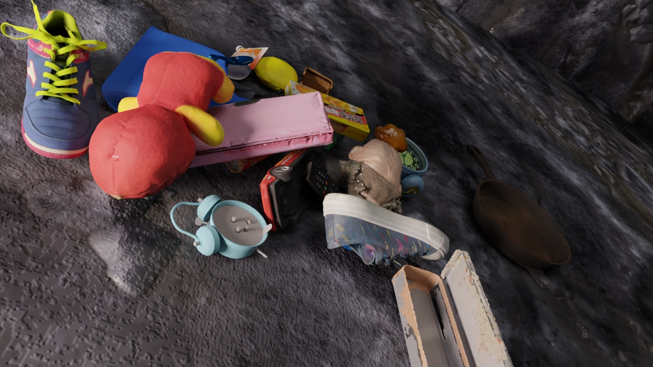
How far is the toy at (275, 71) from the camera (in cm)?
93.7
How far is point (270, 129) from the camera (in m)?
0.62
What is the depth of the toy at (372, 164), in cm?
78.0
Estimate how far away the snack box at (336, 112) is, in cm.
81.9
